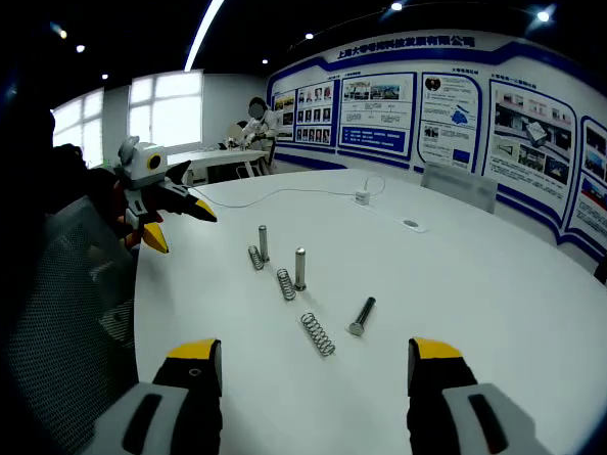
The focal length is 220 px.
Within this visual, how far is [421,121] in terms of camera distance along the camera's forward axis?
1.820m

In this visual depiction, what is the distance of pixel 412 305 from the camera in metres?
0.247

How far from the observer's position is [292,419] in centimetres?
12.2

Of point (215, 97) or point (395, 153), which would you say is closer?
point (395, 153)

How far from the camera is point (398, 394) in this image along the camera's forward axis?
0.138 metres

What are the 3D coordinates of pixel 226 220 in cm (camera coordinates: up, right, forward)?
(1.8, -18.2, 48.8)

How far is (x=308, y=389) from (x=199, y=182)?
14.904 ft

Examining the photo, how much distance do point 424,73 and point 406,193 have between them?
1.871 metres

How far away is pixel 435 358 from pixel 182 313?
0.867ft

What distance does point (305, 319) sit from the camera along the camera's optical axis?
0.227 m

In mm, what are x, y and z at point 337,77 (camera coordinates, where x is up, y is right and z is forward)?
(2206, 460, 2568)

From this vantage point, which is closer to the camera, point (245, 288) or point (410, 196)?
point (245, 288)

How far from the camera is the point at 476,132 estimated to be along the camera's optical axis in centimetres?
135.9

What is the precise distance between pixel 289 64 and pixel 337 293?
456.1cm

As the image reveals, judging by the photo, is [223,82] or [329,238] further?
[223,82]

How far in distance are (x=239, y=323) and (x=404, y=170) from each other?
2.453 metres

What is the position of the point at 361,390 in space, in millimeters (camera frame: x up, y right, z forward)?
(-144, 50, 147)

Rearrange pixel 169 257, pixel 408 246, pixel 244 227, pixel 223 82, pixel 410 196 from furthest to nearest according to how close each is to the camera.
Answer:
1. pixel 223 82
2. pixel 410 196
3. pixel 244 227
4. pixel 408 246
5. pixel 169 257

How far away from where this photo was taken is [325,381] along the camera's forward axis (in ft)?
0.516

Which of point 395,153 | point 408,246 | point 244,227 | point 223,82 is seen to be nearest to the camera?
point 408,246

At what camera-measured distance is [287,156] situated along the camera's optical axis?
163.11 inches

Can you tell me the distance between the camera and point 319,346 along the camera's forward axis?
0.194 m

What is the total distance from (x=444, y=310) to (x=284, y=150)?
14.251 feet
